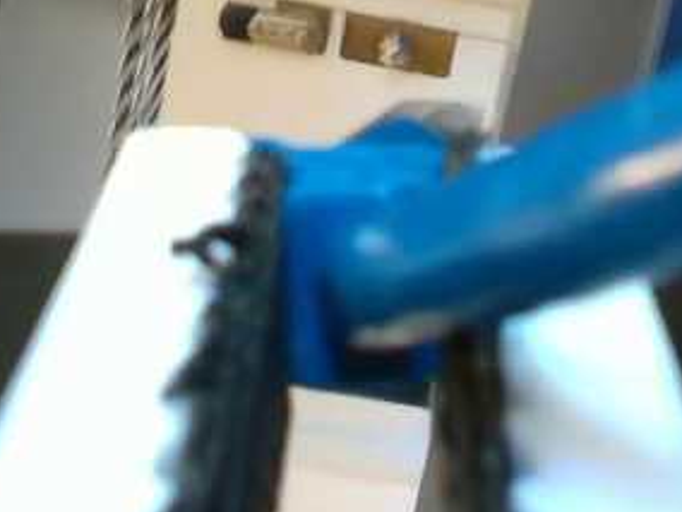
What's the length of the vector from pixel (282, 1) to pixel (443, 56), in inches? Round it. ~19 in
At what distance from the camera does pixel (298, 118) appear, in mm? ~4033 mm
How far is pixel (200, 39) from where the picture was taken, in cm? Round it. ~405 cm
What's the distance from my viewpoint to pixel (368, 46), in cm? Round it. ~410 cm
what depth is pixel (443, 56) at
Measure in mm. ~4107 mm
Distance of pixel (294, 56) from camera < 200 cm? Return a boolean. false
